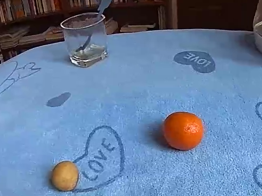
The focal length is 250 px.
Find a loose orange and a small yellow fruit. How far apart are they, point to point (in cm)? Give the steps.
Loose orange: pixel (183, 130), depth ~ 22.3 cm
Small yellow fruit: pixel (65, 176), depth ~ 19.9 cm
Offset across the image ~ 10.9 cm
Depth offset = 22.3 - 19.9 = 2.4 cm
Straight-line distance = sqrt(offset across the image**2 + depth offset**2) = sqrt(10.9**2 + 2.4**2) = 11.2 cm
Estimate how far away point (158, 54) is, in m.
0.402
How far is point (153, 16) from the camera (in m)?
1.765
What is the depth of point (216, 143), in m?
0.244
